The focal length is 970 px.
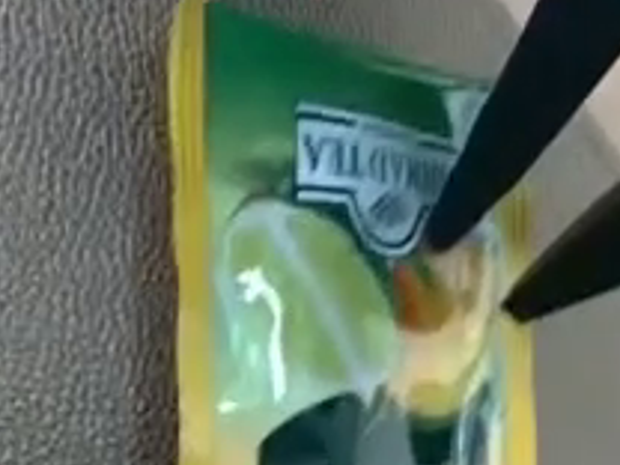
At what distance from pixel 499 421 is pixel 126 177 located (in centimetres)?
6.1

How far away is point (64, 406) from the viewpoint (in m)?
0.100

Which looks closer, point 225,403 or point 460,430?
point 225,403

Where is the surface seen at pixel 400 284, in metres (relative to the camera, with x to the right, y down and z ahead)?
(0.011, 0.007, 0.121)

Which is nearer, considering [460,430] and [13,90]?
[13,90]

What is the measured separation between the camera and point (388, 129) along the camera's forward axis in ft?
0.401

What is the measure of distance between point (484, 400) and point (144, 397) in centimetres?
4.8

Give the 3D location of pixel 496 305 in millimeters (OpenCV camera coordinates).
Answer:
(25, 10, 132)

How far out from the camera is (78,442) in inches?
3.94

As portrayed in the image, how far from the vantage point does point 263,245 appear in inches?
4.28

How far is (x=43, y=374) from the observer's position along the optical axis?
0.325 ft

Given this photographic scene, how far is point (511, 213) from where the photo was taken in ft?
0.449

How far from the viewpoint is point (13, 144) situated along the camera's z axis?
0.332 feet

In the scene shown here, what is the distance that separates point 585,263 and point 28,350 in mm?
67

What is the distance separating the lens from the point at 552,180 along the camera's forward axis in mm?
150

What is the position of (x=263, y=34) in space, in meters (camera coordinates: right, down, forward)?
(-0.006, -0.022, 0.113)

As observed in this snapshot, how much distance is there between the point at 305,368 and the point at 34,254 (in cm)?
3.3

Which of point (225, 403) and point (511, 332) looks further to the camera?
point (511, 332)

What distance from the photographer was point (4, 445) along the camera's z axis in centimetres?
9.5
